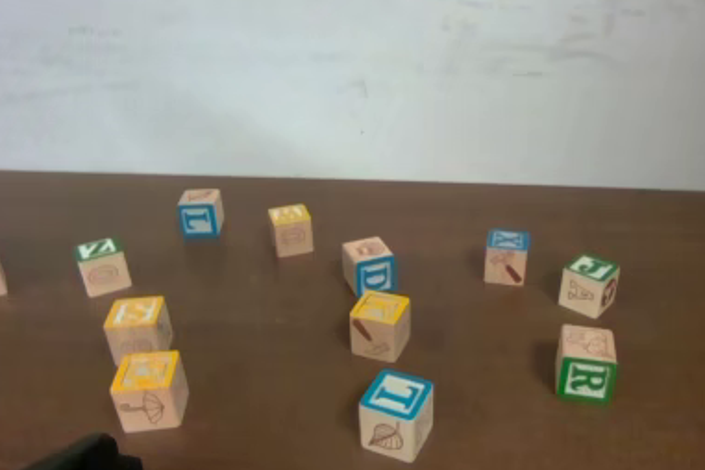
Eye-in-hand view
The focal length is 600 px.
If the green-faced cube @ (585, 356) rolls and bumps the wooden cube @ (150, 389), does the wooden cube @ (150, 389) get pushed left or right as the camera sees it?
left
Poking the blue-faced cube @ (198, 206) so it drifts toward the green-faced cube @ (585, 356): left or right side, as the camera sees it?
left
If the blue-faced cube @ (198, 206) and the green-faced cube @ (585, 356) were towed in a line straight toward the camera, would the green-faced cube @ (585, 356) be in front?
yes
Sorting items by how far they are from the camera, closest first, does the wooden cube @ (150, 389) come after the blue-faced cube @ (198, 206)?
no
